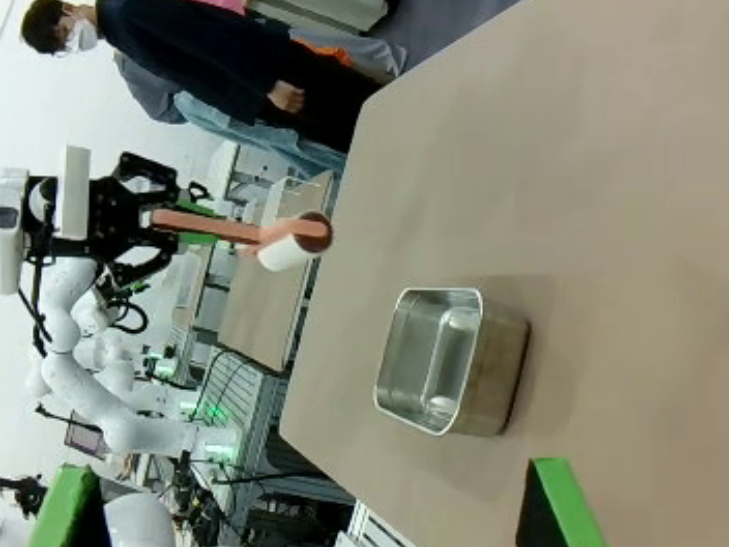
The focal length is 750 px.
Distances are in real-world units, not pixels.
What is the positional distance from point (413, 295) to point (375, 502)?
242mm

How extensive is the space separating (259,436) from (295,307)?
38.8 cm

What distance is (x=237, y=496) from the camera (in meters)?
2.052

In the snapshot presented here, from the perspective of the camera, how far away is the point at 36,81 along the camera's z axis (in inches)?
146.84

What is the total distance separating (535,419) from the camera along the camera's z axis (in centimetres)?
58.3

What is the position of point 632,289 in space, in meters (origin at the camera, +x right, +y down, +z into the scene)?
(0.192, 0.011, 0.515)

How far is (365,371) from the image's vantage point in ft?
3.069

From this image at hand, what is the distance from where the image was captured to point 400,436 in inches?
31.42

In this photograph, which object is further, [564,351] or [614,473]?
[564,351]

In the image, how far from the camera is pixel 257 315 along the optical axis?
2.420 meters

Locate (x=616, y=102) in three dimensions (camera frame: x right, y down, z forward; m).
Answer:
(0.208, -0.141, 0.589)

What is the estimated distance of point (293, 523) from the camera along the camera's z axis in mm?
2471

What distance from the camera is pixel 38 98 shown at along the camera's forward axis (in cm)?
373.8

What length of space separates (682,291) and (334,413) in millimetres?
610

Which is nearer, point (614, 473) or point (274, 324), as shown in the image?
point (614, 473)

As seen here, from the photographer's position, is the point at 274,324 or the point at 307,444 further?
the point at 274,324

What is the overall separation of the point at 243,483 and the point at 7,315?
2326 millimetres
